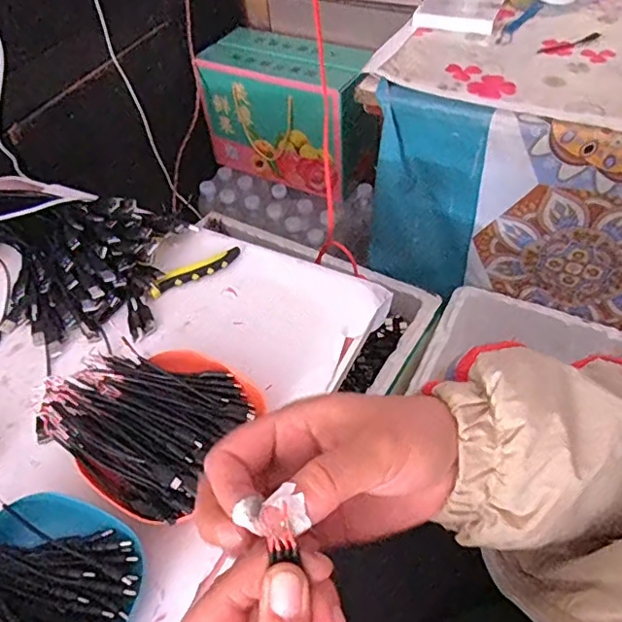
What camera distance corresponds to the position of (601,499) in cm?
30.7

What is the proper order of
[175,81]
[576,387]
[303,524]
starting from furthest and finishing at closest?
[175,81], [576,387], [303,524]

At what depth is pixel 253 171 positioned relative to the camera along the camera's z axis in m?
1.160

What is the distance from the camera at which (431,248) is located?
930 mm

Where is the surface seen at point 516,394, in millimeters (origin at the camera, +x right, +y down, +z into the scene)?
(101, 41, 269)

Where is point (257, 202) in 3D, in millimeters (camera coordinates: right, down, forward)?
(-111, -224, 1133)

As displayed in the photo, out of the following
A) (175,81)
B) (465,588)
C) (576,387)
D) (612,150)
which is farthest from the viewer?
(175,81)

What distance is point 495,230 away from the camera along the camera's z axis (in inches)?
33.50

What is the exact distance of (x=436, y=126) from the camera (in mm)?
766

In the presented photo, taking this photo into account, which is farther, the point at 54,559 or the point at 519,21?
the point at 519,21

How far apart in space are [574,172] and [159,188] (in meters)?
0.734

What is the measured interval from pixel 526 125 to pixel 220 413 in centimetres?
54.4

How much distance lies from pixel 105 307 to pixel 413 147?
50.6cm

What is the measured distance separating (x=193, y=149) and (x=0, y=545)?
92.8cm

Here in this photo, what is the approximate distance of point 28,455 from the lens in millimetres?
470

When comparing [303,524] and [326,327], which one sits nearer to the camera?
[303,524]

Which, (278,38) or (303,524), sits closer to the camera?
(303,524)

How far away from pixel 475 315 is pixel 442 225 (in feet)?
0.553

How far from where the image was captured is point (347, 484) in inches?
8.78

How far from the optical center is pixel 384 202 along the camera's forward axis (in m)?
0.906

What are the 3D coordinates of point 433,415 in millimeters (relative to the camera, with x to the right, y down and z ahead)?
(61, 51, 270)

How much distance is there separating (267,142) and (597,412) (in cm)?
92.0

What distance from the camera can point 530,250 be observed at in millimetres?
841
